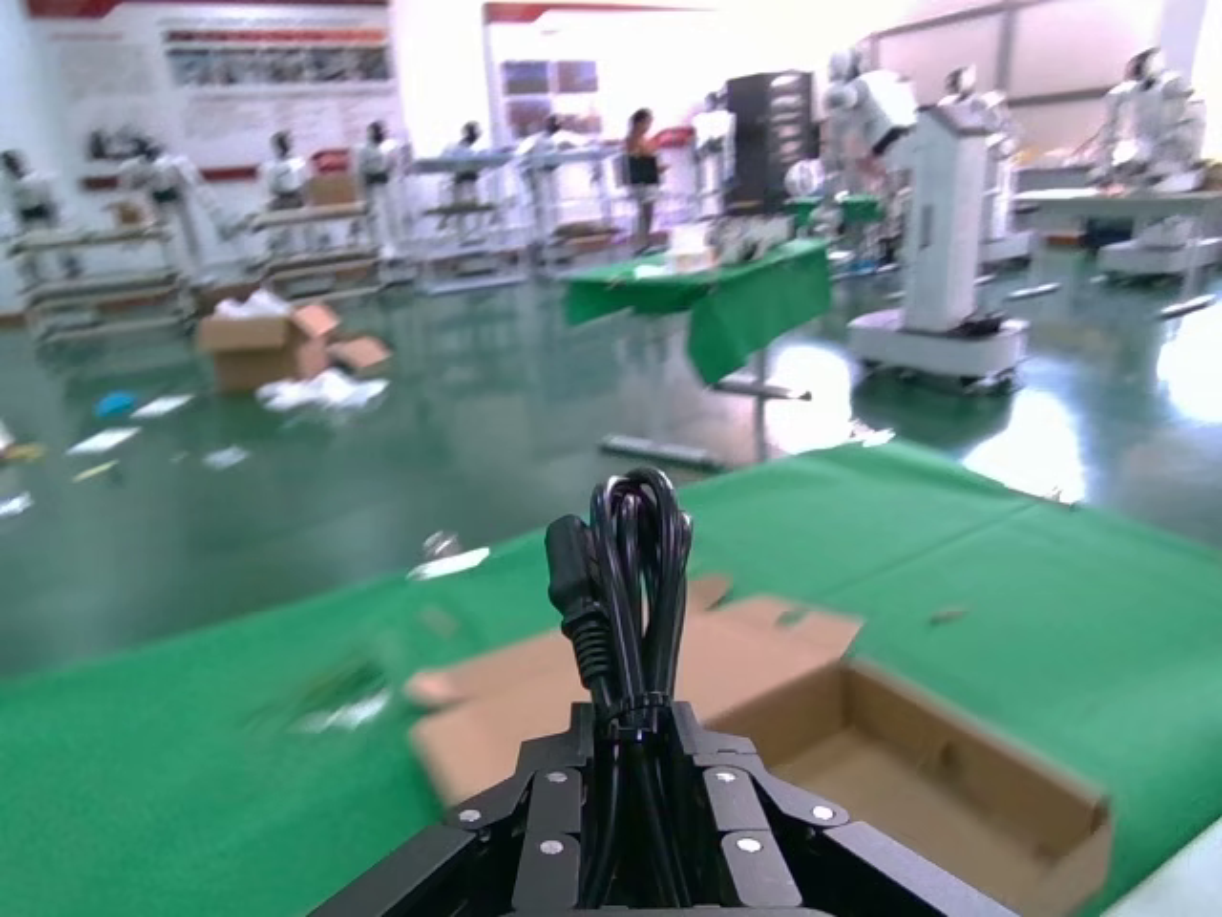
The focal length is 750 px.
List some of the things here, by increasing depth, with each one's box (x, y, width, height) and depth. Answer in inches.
1. open cardboard box: [409, 598, 702, 319], 16.8 in
2. green covered table: [0, 443, 1222, 474], 21.2 in
3. green covered table: [565, 239, 267, 231], 101.2 in
4. white mobile robot: [838, 71, 189, 319], 133.1 in
5. brown cardboard box: [197, 302, 141, 92], 161.9 in
6. white mobile robot: [1092, 48, 130, 227], 180.1 in
7. brown cardboard box: [328, 336, 63, 42], 180.1 in
8. brown cardboard box: [107, 201, 44, 28], 244.8 in
9. white mobile robot: [118, 138, 115, 141], 251.2 in
10. brown cardboard box: [309, 174, 52, 32], 268.6 in
11. white mobile robot: [353, 120, 59, 140], 270.2 in
12. white mobile robot: [516, 115, 72, 131], 284.4 in
13. black server rack: [727, 71, 90, 145], 312.1 in

